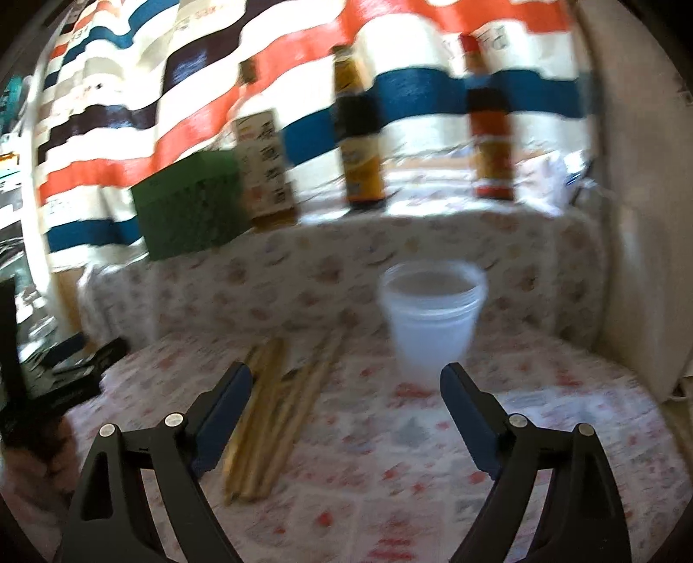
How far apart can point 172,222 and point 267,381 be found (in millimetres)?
260

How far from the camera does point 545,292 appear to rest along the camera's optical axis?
282 millimetres

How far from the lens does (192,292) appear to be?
381 mm

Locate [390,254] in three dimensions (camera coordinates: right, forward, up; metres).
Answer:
(0.052, 0.315, 0.045)

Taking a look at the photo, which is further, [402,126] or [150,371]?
[150,371]

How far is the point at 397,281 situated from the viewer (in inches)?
10.26

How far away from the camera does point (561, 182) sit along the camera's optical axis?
25.0 cm

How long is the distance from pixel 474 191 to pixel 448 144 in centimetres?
9.3

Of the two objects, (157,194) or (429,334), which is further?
(157,194)

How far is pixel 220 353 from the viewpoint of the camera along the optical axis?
1.149 feet

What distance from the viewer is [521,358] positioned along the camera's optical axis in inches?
9.79

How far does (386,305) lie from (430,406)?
10.4 cm

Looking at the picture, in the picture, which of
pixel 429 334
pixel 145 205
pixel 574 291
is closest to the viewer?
pixel 429 334

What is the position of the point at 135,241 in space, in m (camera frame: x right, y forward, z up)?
(-0.438, 0.416, 0.106)

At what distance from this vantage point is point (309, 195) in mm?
405

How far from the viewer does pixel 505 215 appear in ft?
0.877

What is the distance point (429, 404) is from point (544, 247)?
24.1 cm

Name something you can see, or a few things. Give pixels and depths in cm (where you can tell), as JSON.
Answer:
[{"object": "chopsticks", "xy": [277, 403], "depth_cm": 25.1}, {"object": "tub", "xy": [433, 321], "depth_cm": 20.2}, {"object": "pale board", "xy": [641, 217]}]
